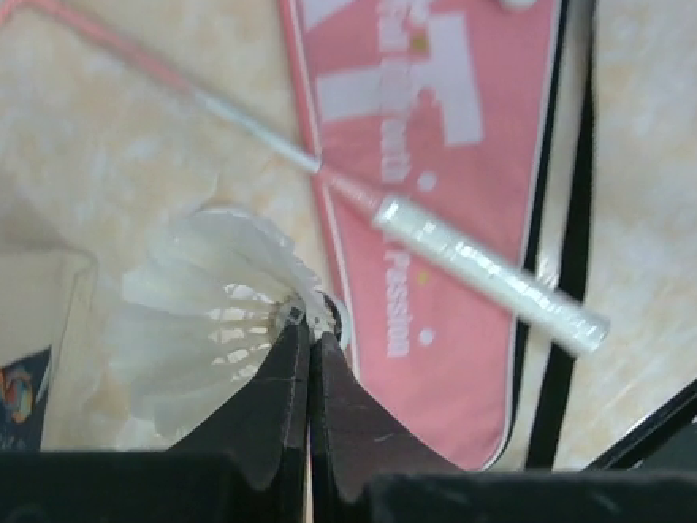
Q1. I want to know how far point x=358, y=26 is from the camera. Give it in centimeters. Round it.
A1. 39

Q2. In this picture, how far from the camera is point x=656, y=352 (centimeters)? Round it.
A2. 45

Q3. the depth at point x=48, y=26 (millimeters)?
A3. 374

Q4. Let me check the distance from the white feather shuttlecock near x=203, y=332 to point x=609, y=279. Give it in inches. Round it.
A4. 14

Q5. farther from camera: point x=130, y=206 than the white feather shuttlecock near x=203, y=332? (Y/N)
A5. Y.

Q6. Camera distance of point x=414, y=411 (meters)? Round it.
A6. 0.41

